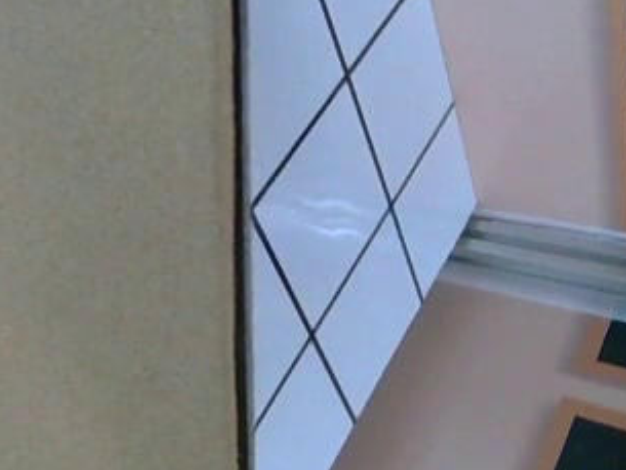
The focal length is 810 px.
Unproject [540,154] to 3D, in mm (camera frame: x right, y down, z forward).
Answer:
(148, -52, 549)

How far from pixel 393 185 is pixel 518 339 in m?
0.160

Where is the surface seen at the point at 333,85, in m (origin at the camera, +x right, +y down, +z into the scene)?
(0.010, -0.077, 0.422)

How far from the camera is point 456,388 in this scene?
0.563 meters

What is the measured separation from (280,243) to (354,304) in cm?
9.4

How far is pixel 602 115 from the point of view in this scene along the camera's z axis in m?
0.501

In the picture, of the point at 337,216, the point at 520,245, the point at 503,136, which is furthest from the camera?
the point at 520,245

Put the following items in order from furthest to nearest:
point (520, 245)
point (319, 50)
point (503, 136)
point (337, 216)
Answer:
point (520, 245), point (503, 136), point (337, 216), point (319, 50)

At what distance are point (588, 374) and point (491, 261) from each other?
0.344 feet

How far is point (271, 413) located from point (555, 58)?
26.1 cm

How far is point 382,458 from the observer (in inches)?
21.28

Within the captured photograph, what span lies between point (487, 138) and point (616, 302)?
139 mm

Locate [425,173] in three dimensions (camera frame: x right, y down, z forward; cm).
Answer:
(7.1, -4.0, 53.2)

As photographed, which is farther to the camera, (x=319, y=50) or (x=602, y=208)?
(x=602, y=208)

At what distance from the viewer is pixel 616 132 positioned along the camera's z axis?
505 millimetres

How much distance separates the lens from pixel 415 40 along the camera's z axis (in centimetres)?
48.7

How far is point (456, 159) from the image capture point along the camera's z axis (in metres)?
0.568

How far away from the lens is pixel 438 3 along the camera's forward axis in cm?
49.4

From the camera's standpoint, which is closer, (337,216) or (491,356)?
(337,216)

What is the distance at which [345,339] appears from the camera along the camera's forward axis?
483mm

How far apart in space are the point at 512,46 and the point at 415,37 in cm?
5.7

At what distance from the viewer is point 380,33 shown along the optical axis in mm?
452

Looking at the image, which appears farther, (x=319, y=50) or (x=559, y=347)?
(x=559, y=347)
